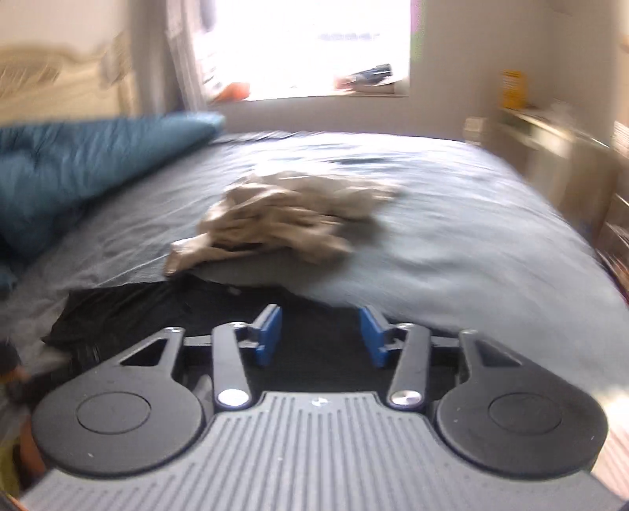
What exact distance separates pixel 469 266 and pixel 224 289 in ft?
1.461

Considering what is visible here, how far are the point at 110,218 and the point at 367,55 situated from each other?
2351mm

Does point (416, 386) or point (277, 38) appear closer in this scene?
point (416, 386)

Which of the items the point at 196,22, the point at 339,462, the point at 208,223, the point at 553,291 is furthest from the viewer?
the point at 196,22

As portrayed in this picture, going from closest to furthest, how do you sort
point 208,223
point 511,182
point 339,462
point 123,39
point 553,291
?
point 339,462 < point 553,291 < point 208,223 < point 511,182 < point 123,39

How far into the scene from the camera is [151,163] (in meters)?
1.002

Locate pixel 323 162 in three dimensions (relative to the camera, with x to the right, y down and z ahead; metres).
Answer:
(0.018, -0.271, 0.955)

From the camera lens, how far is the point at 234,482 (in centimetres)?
3.6

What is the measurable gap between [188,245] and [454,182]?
0.746 meters

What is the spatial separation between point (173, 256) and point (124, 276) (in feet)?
0.428

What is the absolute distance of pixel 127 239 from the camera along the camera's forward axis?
2.095 ft

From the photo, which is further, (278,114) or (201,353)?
(278,114)

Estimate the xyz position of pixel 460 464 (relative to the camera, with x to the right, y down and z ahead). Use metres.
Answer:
(0.027, 0.042, 0.038)

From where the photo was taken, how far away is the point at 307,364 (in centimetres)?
35.2

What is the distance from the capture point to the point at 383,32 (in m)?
2.004

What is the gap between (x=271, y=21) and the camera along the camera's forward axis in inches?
79.58

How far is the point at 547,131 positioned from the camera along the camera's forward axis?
1.077 meters

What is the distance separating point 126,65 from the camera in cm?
127.4

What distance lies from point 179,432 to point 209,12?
8.344 feet

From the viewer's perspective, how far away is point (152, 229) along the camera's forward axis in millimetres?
668

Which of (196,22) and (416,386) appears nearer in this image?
(416,386)

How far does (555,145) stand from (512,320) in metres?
1.257

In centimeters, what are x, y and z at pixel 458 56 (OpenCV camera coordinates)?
(92.6, -123.3, 147.2)
